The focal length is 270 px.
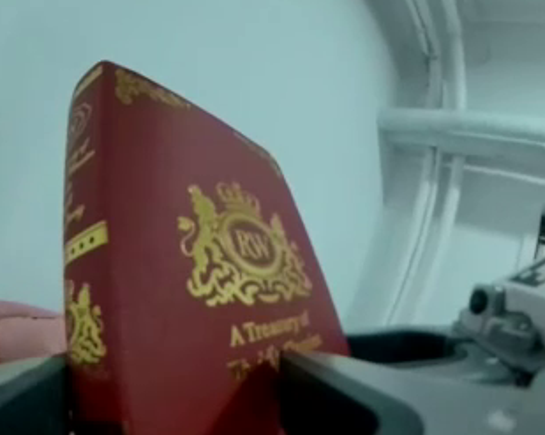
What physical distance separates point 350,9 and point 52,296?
207.0cm

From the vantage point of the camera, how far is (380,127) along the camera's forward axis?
2017 mm

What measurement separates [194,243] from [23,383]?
0.262ft

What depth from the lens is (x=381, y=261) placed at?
7.647ft

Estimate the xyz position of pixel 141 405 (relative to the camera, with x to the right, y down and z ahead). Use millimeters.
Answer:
(-35, 59, 63)

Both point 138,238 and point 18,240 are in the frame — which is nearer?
point 138,238

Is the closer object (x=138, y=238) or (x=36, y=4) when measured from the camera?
(x=138, y=238)

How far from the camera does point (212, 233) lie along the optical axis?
0.372ft

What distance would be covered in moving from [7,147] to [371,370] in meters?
0.690

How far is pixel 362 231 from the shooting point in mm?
2084

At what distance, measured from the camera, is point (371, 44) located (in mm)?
1757

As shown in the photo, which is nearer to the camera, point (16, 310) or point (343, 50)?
point (16, 310)

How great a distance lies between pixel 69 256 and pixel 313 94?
4.416 feet

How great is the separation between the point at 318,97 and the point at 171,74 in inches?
31.74

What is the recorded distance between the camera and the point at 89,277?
0.241 feet

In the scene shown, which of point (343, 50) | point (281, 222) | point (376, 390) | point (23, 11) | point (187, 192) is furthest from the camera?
point (343, 50)

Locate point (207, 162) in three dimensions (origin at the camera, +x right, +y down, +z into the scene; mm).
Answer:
(-31, -28, 129)

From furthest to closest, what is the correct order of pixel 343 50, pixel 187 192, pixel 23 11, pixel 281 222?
pixel 343 50 > pixel 23 11 > pixel 281 222 > pixel 187 192

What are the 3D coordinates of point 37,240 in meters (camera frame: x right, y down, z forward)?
(-0.540, 0.051, 0.456)

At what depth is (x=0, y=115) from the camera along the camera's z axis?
34.9 cm

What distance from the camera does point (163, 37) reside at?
2.073 feet

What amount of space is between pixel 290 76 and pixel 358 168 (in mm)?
891

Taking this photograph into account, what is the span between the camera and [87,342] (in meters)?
0.066
